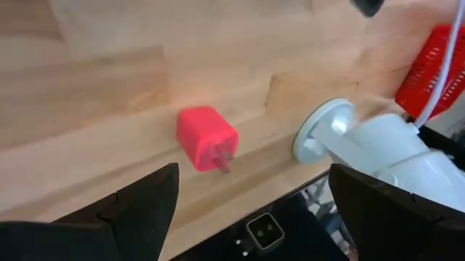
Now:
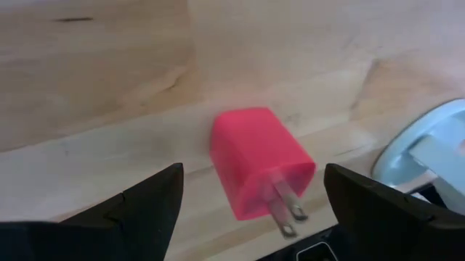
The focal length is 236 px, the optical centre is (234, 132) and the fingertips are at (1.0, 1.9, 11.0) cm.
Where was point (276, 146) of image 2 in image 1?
[215, 125]
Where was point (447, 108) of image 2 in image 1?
[330, 103]
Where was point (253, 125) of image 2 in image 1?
[202, 115]
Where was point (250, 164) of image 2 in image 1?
[201, 134]
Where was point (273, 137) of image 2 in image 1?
[213, 121]
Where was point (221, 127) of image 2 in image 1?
[183, 118]
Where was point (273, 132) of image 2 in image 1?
[213, 118]
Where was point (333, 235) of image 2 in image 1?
[274, 206]
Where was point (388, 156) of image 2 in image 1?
[300, 139]
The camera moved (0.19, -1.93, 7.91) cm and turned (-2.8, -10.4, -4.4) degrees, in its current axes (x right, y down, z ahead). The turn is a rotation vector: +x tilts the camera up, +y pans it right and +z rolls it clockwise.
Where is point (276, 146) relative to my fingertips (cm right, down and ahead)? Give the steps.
Match in image 1: (215, 125)
Lens distortion: small
Corrected for the turn = (215, 125) rotated by (2.8, 10.4, 4.4) degrees = (259, 114)
Parallax in y = 114 - 146 = -32 px
Pixels from centre = 114 - 132 = -18 px
Depth = (focal length · move down - pixels from centre · move ahead) / parallax = (236 · (-1.93) - (-18) · 7.91) / (-32) = (-455.48 - (-142.38)) / (-32) = -313.1 / (-32) = 9.8 cm
Right of the camera = (x - centre x) · depth / focal length = (276 - 234) · 9.8 / 236 = 1.7 cm
Down from the camera = (y - centre y) · depth / focal length = (146 - 132) · 9.8 / 236 = 0.6 cm
Offset = (right, down, depth) - fingertips = (1.7, 0.6, 9.8) - (1.0, 1.9, 11.0) = (0.7, -1.3, -1.2) cm
Between the fingers? maybe
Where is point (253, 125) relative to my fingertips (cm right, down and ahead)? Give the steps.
Match in image 1: (202, 115)
Lens distortion: small
Corrected for the turn = (202, 115) rotated by (2.8, 10.4, 4.4) degrees = (247, 103)
Parallax in y = 103 - 125 = -22 px
Pixels from centre = 103 - 132 = -29 px
Depth = (focal length · move down - pixels from centre · move ahead) / parallax = (236 · (-1.93) - (-29) · 7.91) / (-22) = (-455.48 - (-229.39)) / (-22) = -226.09 / (-22) = 10.3 cm
Right of the camera = (x - centre x) · depth / focal length = (253 - 234) · 10.3 / 236 = 0.8 cm
Down from the camera = (y - centre y) · depth / focal length = (125 - 132) · 10.3 / 236 = -0.3 cm
Offset = (right, down, depth) - fingertips = (0.8, -0.3, 10.3) - (1.0, 1.9, 11.0) = (-0.2, -2.2, -0.7) cm
Between the fingers? no
